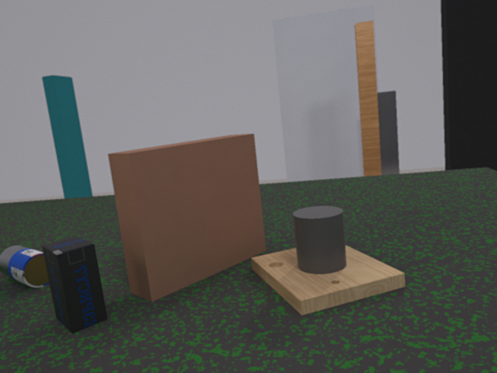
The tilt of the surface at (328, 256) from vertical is 0 deg.
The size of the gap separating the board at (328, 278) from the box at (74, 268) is 5.1 in.
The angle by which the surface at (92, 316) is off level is 90 deg.
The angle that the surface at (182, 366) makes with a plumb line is 90 deg.
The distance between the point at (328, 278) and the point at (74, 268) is 7.4 in.
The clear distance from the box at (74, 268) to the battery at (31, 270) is 3.3 in.
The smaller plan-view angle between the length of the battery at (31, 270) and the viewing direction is 49 deg.
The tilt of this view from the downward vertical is 80 deg.
